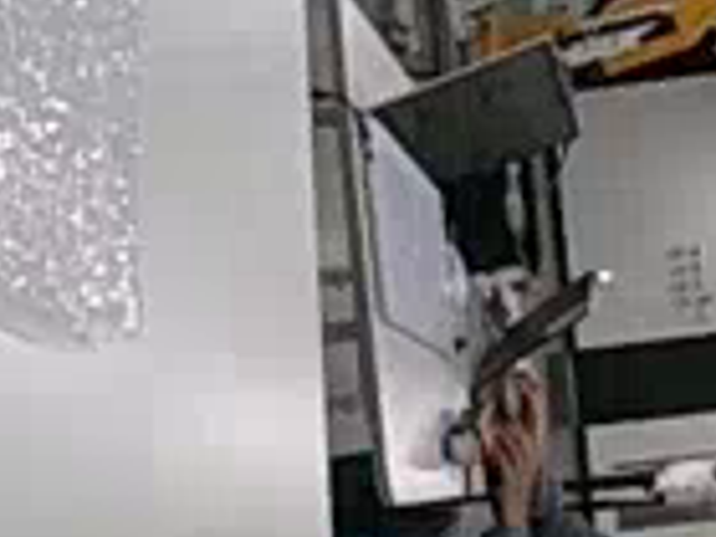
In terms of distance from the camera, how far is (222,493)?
1.764 feet

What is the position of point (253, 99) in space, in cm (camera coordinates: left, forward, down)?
(5.5, 65.2, -9.4)

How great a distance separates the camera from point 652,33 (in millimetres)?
6688

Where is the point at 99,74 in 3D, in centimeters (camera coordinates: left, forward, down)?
(8.4, 40.4, -6.5)

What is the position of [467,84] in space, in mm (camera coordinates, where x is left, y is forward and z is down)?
(-132, 1318, -217)

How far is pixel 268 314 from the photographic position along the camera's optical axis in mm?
628

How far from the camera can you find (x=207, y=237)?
1.867ft

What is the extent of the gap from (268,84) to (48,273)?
330mm

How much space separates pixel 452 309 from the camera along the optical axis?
5.337 ft

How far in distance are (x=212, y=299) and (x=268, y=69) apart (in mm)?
180

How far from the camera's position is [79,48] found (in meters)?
0.397

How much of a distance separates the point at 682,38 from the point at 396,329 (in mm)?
5875

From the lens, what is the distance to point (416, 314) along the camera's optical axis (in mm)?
1416

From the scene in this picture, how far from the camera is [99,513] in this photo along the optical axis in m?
0.431

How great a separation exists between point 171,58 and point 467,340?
1274 millimetres

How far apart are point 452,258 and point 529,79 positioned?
1.226 ft

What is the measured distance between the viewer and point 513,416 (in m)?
1.800

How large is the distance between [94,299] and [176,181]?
6.22 inches
